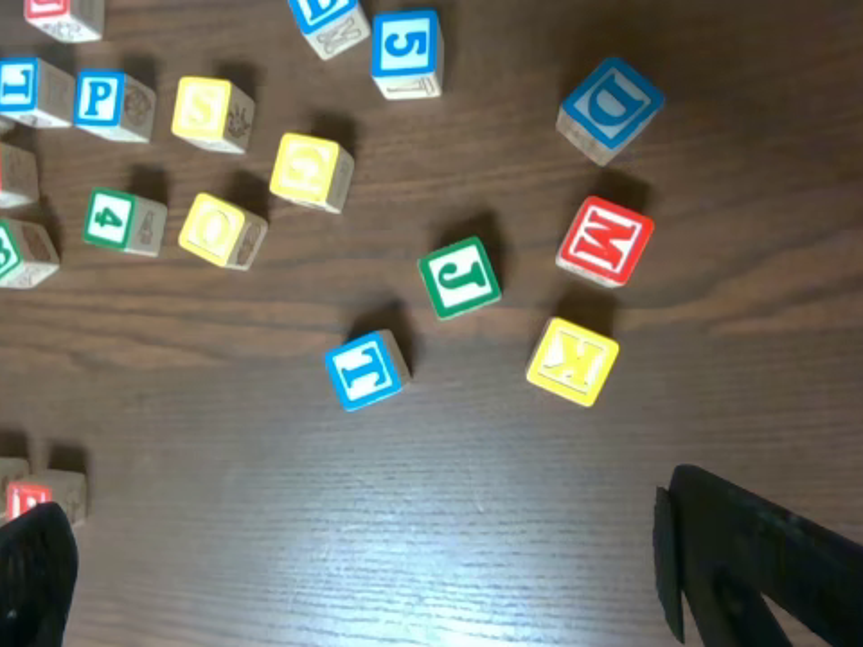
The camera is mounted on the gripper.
(1) Which half of the photo should I crop off to remove the yellow block at [576, 353], right or left?
a: left
b: right
Solution: b
(2) To switch this shot from landscape to portrait, suppose you rotate it a quarter turn to the right, clockwise. Would the cube at [311, 177] then sit above or below the yellow block at [576, 353]?
a: below
b: above
Solution: b
